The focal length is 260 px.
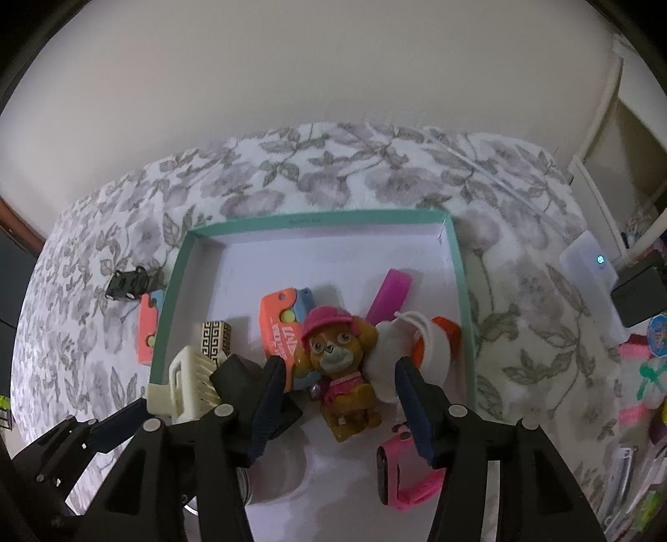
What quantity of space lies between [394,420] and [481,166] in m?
0.276

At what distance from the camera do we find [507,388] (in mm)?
151

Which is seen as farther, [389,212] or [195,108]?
[195,108]

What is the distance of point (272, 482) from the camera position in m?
0.142

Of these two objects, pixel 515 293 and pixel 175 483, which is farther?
pixel 515 293

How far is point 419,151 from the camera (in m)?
0.252

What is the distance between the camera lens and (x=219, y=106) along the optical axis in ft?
0.901

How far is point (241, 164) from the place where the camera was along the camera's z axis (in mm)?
280

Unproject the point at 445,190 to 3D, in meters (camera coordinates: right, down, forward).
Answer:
(0.107, -0.102, 0.224)

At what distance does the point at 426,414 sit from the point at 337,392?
2.52 inches

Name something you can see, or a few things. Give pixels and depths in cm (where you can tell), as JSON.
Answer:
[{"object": "white-orange cup", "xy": [430, 346], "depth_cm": 12.6}, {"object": "pink bar", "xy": [390, 296], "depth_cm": 17.8}, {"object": "orange-blue block", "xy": [284, 321], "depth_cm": 16.8}, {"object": "pink watch", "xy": [400, 471]}, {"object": "gold-black patterned box", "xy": [217, 336], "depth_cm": 17.5}, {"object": "pink cap", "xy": [329, 318], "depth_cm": 13.1}]

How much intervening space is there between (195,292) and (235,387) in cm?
11.6

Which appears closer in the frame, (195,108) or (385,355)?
(385,355)

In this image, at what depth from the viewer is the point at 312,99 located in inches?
10.69

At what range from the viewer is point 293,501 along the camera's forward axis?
0.135 meters

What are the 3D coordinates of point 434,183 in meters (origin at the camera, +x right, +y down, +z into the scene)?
(0.098, -0.112, 0.229)

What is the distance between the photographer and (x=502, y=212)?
0.684 ft

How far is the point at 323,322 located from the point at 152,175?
1.393 ft
